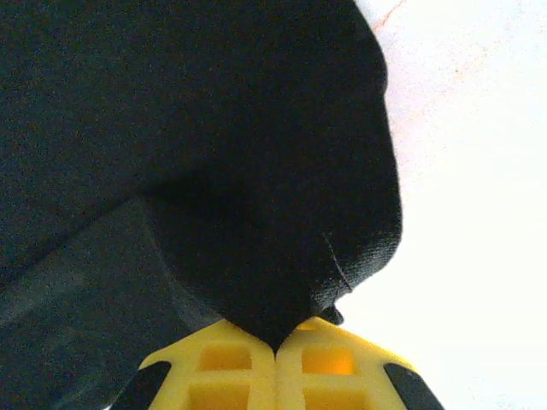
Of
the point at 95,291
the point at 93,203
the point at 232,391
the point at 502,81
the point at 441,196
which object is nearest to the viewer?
the point at 232,391

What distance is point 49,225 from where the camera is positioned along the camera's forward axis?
19.4 cm

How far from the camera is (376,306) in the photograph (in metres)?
0.187

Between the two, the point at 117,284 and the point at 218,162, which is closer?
the point at 218,162

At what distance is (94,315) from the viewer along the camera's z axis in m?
0.219

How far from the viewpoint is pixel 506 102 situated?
0.436ft

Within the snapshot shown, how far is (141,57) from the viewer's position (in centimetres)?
14.7

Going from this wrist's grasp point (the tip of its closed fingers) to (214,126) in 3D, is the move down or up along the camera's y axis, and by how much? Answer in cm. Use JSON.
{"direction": "up", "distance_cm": 7.0}

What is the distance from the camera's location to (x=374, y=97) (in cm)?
14.0

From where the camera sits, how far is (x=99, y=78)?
15.4 centimetres

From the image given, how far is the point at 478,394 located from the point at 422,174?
0.161 meters

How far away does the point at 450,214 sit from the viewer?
15.8 cm

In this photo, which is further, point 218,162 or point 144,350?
point 144,350

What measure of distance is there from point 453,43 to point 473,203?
7.1 centimetres

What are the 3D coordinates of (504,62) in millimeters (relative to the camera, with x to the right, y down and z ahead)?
(89, -54, 127)

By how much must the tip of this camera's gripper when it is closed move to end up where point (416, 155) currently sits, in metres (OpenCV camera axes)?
(0.062, -0.056, 0.053)

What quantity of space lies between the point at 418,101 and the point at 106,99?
14.0 centimetres

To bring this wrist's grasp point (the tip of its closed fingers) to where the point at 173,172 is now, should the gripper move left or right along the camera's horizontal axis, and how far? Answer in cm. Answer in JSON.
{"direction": "left", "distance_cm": 5.0}

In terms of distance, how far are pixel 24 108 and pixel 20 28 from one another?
0.123 feet

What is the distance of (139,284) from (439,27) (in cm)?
19.8

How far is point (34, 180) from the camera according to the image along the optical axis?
0.599 feet

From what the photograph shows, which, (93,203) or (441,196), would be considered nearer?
(441,196)

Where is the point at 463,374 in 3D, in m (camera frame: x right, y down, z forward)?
(0.119, 0.105, 0.205)

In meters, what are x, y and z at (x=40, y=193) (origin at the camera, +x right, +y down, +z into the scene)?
(-0.129, -0.006, 0.186)

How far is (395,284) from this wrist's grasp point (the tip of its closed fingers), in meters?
0.107

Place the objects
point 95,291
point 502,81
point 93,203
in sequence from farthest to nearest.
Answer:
1. point 95,291
2. point 93,203
3. point 502,81

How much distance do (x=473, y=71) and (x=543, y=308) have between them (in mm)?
134
